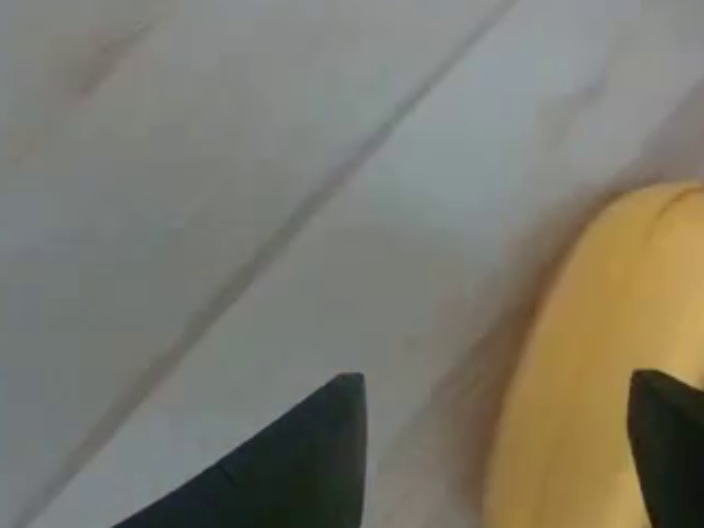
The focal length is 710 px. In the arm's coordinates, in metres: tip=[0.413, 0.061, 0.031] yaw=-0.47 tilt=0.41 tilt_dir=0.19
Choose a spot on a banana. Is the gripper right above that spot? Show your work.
Banana: pixel (637, 312)
Spot straight below the gripper: (418, 343)
Gap right in the image ~ 0.032 m
Gap up in the image ~ 0.010 m
Image right, in the arm's axes = (cos(yaw), sin(yaw)) = (cos(-0.47), sin(-0.47)) = (0.892, -0.453)
Image up, in the arm's axes = (-sin(yaw), cos(yaw)) = (0.453, 0.892)
Move = gap right * image right + gap up * image up = 0.032 * (0.892, -0.453) + 0.010 * (0.453, 0.892) = (0.033, -0.006) m
Target = tip + move = (0.413, 0.061) + (0.033, -0.006) = (0.446, 0.055) m
Length of the move = sqrt(0.033**2 + (-0.006)**2) = 0.034 m
Lined up (within 0.02 m)? 0.034 >= 0.02, so no
